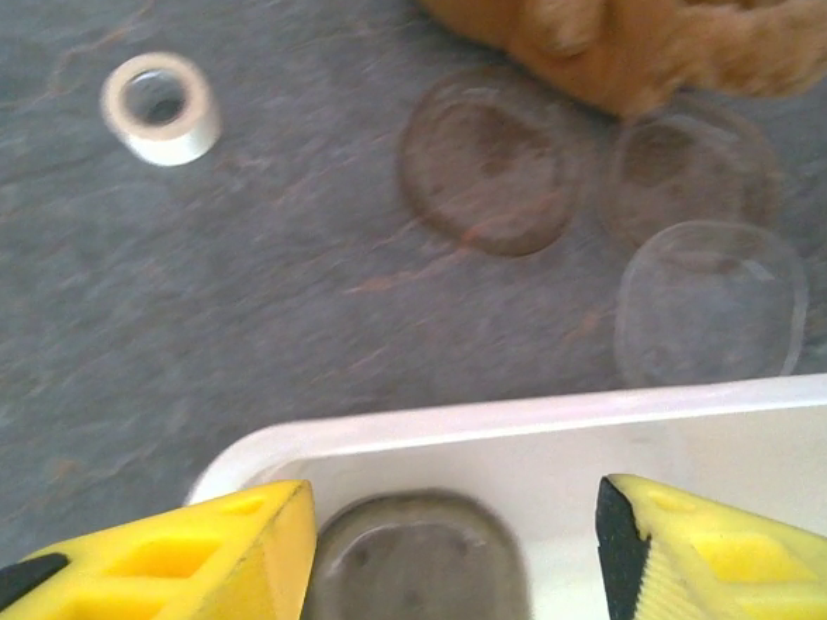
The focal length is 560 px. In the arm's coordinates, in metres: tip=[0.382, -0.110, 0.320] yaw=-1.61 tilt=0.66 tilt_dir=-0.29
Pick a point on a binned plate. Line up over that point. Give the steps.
Binned plate: pixel (408, 560)
Where the gripper would land: (394, 447)
Offset right in the picture ≈ 0.020 m
Offset up in the picture ≈ -0.086 m
Picture right, in the arm's axes = (cos(yaw), sin(yaw)) = (cos(-1.61), sin(-1.61)) = (-0.039, -0.999)
Picture up, in the arm's axes = (-sin(yaw), cos(yaw)) = (0.999, -0.039)
Move = offset right × picture right + offset up × picture up = 0.020 × (-0.039, -0.999) + (-0.086) × (0.999, -0.039) = (-0.087, -0.017) m
New position = tip + move = (0.382, -0.110) + (-0.087, -0.017) = (0.295, -0.127) m
Distance to move = √((-0.087)² + (-0.017)²) = 0.089 m
Lined up before the move (within 0.02 m)? 0.089 ≥ 0.02, so no
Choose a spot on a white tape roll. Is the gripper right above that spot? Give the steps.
White tape roll: pixel (161, 107)
Where the gripper would land: (394, 447)
Offset right in the picture ≈ -0.153 m
Offset up in the picture ≈ 0.220 m
Picture right, in the arm's axes = (cos(yaw), sin(yaw)) = (cos(-1.61), sin(-1.61)) = (-0.039, -0.999)
Picture up, in the arm's axes = (-sin(yaw), cos(yaw)) = (0.999, -0.039)
Move = offset right × picture right + offset up × picture up = -0.153 × (-0.039, -0.999) + 0.220 × (0.999, -0.039) = (0.226, 0.144) m
New position = tip + move = (0.382, -0.110) + (0.226, 0.144) = (0.608, 0.034) m
Distance to move = √(0.226² + 0.144²) = 0.268 m
Lined up (within 0.02 m)? 0.268 ≥ 0.02, so no
